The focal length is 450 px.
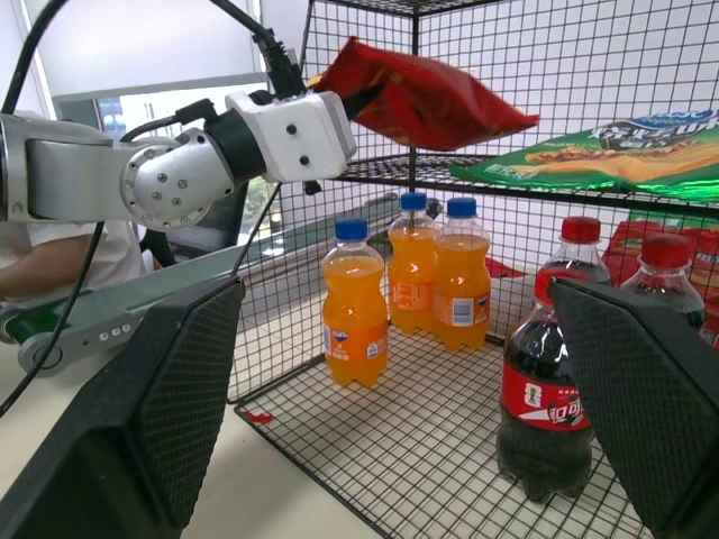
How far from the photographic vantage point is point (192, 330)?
0.072 m

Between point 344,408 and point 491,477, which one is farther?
point 344,408

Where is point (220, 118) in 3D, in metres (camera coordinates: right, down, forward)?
(-0.084, -0.093, 0.275)

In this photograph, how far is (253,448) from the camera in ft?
1.172

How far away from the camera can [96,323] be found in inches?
16.71

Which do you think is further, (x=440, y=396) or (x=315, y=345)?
(x=315, y=345)

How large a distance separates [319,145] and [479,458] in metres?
0.258

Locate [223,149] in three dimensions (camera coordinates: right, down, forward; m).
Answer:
(-0.081, -0.072, 0.269)

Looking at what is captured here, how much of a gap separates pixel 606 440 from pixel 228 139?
0.251 meters

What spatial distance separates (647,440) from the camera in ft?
0.226

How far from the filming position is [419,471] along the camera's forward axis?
0.329 m

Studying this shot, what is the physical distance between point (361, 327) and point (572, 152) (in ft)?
0.707

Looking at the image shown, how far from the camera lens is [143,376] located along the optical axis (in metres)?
0.061

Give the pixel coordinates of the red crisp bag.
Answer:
(427, 101)

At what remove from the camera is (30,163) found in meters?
0.234

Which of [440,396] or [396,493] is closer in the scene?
[396,493]

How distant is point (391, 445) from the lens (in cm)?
35.3

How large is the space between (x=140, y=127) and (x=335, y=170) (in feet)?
0.416
